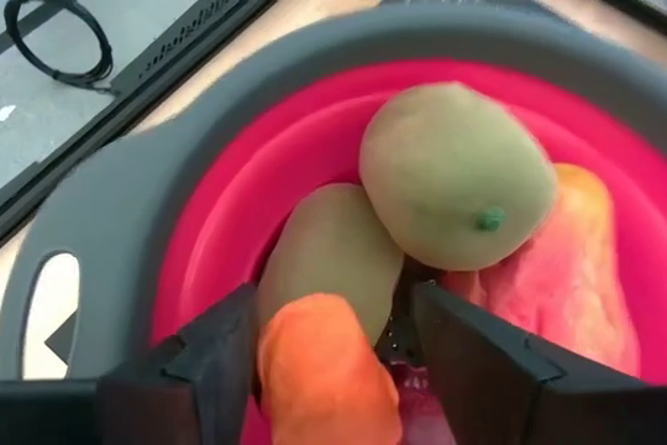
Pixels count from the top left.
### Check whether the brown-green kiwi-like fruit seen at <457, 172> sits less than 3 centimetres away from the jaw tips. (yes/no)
No

